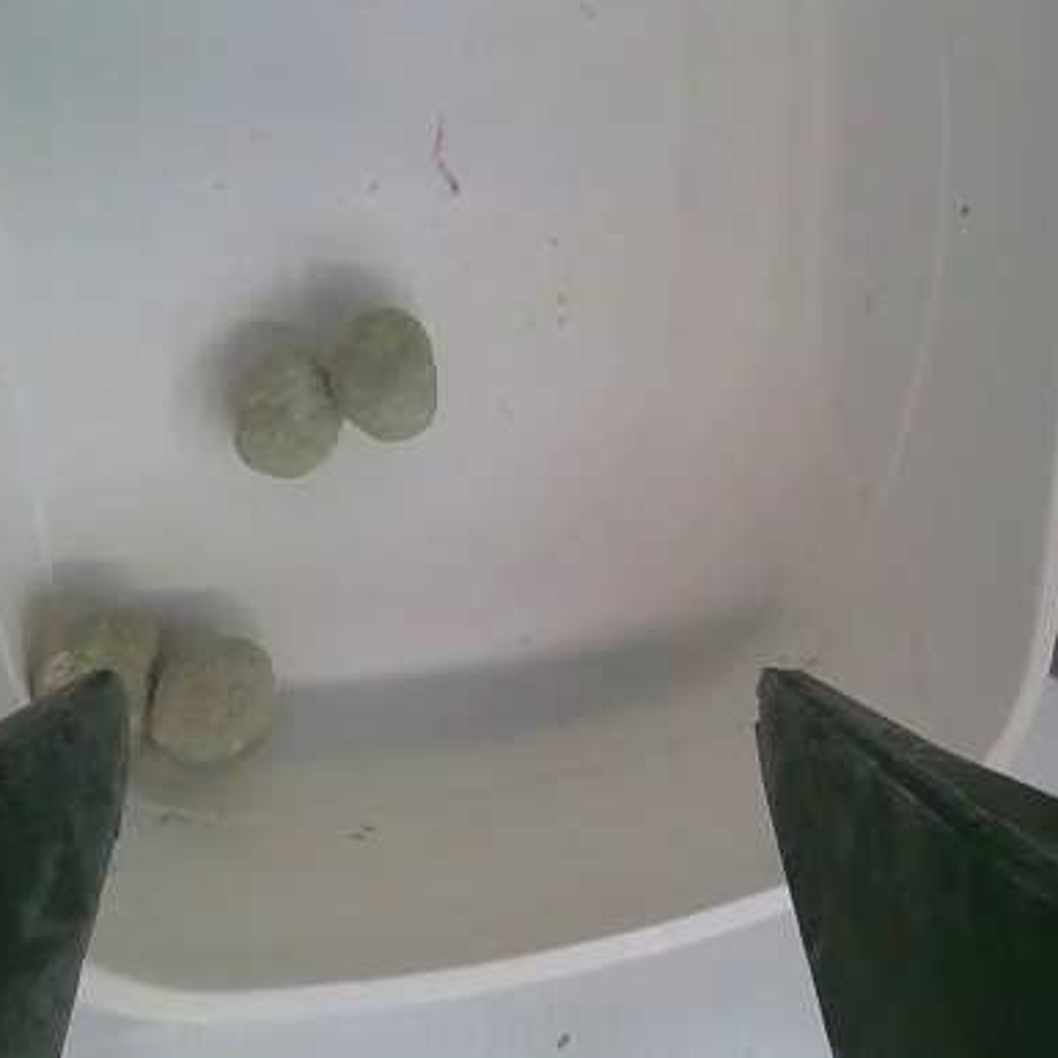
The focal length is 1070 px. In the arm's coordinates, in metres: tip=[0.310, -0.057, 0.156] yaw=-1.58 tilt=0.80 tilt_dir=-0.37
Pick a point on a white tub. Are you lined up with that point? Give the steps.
White tub: pixel (726, 190)
Going straight down, the gripper lands at: (264, 566)
Gap right in the image ≈ 0.137 m
Gap up in the image ≈ 0.102 m
Image right, in the arm's axes = (cos(yaw), sin(yaw)) = (cos(-1.58), sin(-1.58)) = (-0.009, -1.000)
Image up, in the arm's axes = (-sin(yaw), cos(yaw)) = (1.000, -0.009)
Move = gap right × image right + gap up × image up = 0.137 × (-0.009, -1.000) + 0.102 × (1.000, -0.009) = (0.101, -0.138) m
Goal = tip + move = (0.310, -0.057) + (0.101, -0.138) = (0.411, -0.195) m
Distance to move = √(0.101² + (-0.138)²) = 0.171 m
Lined up (within 0.02 m)? 0.171 ≥ 0.02, so no
